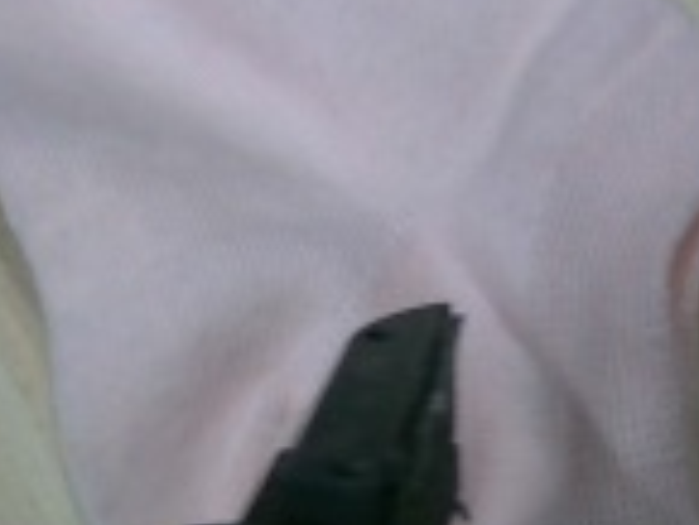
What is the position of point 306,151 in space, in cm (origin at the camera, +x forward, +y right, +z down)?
(12.9, -0.4, -1.3)

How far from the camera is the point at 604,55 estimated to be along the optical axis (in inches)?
4.70

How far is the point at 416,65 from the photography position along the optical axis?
0.442 ft

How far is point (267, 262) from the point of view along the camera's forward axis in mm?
115

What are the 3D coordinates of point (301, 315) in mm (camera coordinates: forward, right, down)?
(111, -4, 6)

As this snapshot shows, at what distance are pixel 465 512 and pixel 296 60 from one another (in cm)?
6.6

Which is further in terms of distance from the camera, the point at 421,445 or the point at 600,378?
the point at 600,378

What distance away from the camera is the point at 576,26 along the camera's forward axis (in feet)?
0.404

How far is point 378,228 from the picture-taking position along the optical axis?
11.6 cm

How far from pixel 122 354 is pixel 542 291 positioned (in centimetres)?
4.3

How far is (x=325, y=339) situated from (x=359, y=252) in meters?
0.011

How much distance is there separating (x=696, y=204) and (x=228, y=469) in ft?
0.181

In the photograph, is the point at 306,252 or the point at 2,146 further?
the point at 2,146

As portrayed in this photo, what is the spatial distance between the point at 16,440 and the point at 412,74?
0.073 meters

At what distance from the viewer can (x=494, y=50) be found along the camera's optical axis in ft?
0.426

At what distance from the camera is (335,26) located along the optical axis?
0.145 meters

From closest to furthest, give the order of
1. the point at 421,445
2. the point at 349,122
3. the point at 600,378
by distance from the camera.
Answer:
the point at 421,445
the point at 600,378
the point at 349,122

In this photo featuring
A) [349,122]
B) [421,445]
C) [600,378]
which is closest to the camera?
[421,445]

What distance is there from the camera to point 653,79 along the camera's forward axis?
0.377 feet

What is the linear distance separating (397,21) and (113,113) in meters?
0.038

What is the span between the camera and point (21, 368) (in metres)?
0.156

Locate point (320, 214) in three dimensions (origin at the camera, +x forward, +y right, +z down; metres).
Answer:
(0.119, -0.003, -0.005)
